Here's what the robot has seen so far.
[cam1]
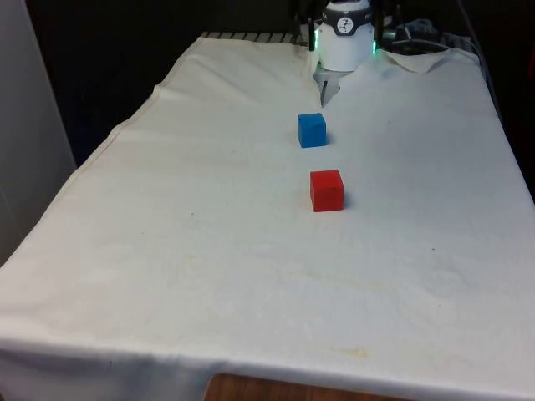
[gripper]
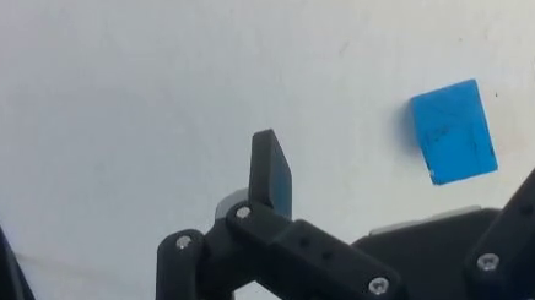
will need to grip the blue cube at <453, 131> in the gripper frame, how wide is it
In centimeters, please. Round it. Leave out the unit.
5
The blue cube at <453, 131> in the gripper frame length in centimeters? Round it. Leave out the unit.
7
